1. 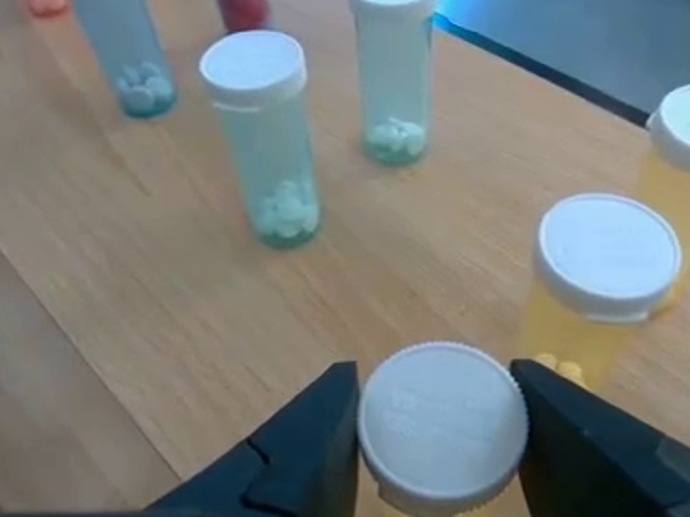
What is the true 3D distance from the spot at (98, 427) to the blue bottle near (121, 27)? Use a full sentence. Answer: The distance separating the spot at (98, 427) and the blue bottle near (121, 27) is roughly 204 mm.
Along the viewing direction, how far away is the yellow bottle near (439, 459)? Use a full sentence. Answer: The yellow bottle near (439, 459) is at a depth of 86 mm.
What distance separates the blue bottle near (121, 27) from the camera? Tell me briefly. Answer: The depth of the blue bottle near (121, 27) is 222 mm.
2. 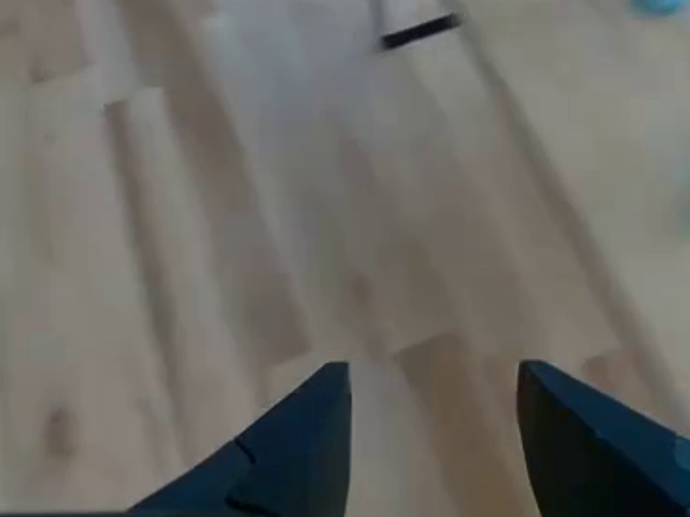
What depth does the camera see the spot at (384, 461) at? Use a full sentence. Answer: Looking through the camera, the spot at (384, 461) is about 326 mm away.
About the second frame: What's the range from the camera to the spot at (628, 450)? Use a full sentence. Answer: The spot at (628, 450) lies at roughly 68 mm from the camera.
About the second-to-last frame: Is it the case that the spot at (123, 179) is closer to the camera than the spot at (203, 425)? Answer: No
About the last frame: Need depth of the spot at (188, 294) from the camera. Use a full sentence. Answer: Seen from the camera, the spot at (188, 294) lies at a depth of 381 mm.
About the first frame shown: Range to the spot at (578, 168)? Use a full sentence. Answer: The spot at (578, 168) has a depth from the camera of 215 mm.
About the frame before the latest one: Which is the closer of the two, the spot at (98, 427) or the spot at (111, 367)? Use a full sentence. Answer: Between the spot at (98, 427) and the spot at (111, 367), the lens is nearest to the spot at (111, 367).
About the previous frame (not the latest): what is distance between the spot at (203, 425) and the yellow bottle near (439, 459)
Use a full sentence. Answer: Taking depth into account, the spot at (203, 425) and the yellow bottle near (439, 459) are 91 mm apart.
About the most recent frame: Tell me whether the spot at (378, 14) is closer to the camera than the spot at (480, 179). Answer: No
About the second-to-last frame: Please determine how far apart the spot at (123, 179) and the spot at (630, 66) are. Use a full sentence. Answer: The direct distance between the spot at (123, 179) and the spot at (630, 66) works out to 1971 mm.
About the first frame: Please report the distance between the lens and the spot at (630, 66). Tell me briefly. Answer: The spot at (630, 66) is at a depth of 1846 mm.
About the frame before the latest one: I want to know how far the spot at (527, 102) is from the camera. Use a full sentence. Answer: The spot at (527, 102) lies at roughly 241 mm from the camera.
